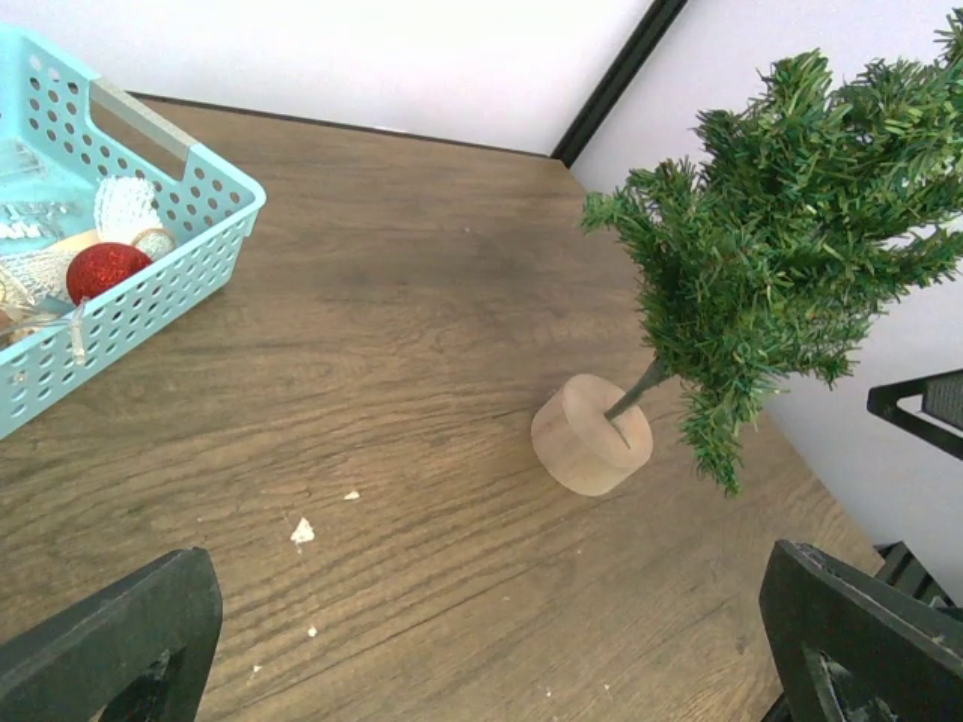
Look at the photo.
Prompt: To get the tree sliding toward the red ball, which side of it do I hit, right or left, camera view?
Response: right

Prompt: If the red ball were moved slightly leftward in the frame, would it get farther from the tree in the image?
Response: yes

